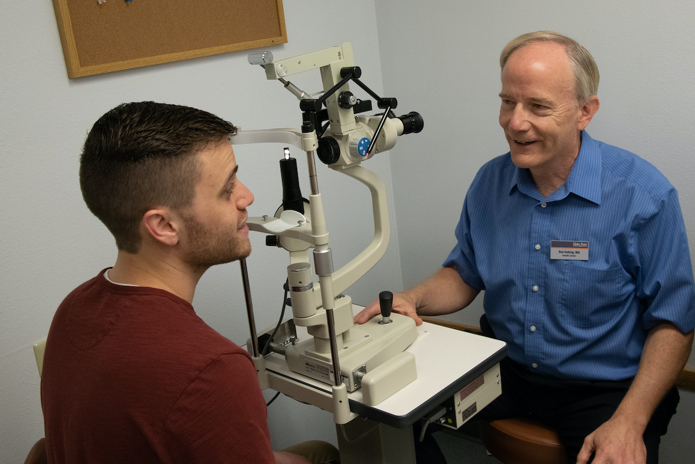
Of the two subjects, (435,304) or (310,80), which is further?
(310,80)

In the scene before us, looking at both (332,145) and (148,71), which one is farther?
(148,71)

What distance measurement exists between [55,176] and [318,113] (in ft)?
2.54

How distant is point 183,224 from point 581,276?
3.51ft

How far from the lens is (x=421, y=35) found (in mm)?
2381

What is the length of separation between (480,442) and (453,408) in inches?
52.0

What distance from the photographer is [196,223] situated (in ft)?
3.51

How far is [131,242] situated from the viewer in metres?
1.06

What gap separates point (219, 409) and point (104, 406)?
0.18 m

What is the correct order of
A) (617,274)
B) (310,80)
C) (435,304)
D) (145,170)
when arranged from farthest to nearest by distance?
(310,80)
(435,304)
(617,274)
(145,170)

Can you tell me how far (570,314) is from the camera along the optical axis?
1598 mm

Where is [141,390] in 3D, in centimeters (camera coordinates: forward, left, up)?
(88, 31, -24)

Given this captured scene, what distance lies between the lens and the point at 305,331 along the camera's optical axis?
5.41 feet

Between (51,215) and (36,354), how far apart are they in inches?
14.5

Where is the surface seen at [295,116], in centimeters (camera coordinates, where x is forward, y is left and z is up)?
(219, 20, 44)

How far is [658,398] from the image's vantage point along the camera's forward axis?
1.44 meters

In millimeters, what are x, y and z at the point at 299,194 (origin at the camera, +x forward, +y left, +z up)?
(1235, 102, 81)

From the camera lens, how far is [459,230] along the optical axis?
1.88 metres

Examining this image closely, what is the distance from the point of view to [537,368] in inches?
65.1

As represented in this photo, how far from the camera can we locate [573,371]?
159cm

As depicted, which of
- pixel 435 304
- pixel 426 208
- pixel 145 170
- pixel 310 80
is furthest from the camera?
pixel 426 208

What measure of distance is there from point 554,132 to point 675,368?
0.67 metres

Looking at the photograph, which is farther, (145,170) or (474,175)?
(474,175)
